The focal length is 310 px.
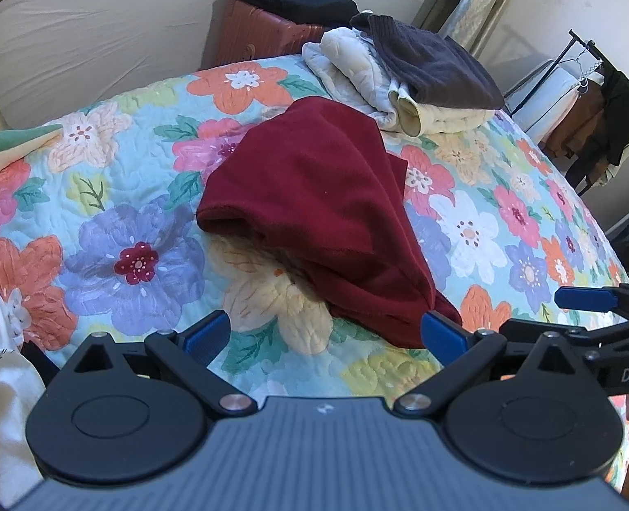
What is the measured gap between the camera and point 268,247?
0.990ft

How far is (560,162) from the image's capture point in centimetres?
104.6

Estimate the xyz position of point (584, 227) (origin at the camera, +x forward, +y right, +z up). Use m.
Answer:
(0.700, 0.877, 0.082)

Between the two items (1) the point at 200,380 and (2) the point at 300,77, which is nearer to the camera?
(1) the point at 200,380

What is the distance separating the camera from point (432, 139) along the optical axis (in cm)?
53.3

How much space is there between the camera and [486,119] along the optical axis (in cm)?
64.5

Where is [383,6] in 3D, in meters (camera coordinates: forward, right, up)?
(0.958, 0.286, 1.057)

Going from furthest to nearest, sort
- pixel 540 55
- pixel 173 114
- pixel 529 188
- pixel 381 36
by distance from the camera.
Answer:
1. pixel 540 55
2. pixel 529 188
3. pixel 381 36
4. pixel 173 114

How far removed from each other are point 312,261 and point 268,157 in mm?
125

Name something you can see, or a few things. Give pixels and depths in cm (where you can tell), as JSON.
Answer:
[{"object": "dark red garment", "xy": [315, 218], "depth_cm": 28.5}, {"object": "reddish suitcase", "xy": [261, 30], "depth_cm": 57.4}, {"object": "flowered quilt", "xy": [127, 251], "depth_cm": 24.3}, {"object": "clothes rack", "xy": [597, 104]}]

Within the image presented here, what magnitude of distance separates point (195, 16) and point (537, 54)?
1634 millimetres

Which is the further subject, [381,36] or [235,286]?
[381,36]

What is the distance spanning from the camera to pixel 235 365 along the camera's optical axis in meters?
0.236

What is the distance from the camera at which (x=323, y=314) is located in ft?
0.945

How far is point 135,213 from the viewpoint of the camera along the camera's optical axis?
0.263 m

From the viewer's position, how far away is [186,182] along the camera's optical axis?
0.304m

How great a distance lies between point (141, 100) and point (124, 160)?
123mm

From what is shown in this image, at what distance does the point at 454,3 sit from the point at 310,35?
1052 millimetres
